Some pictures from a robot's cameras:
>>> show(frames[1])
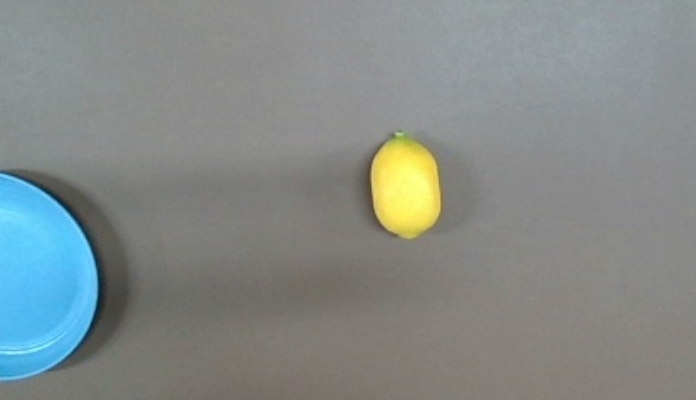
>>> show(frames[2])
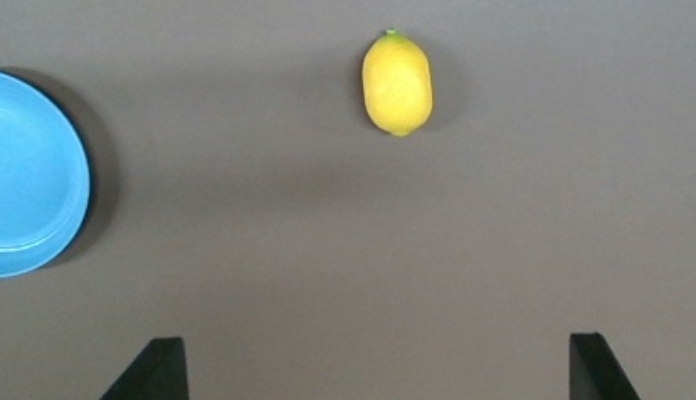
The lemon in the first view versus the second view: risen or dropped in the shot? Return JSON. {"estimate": "dropped"}
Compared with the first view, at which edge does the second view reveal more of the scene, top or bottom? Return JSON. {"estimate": "bottom"}
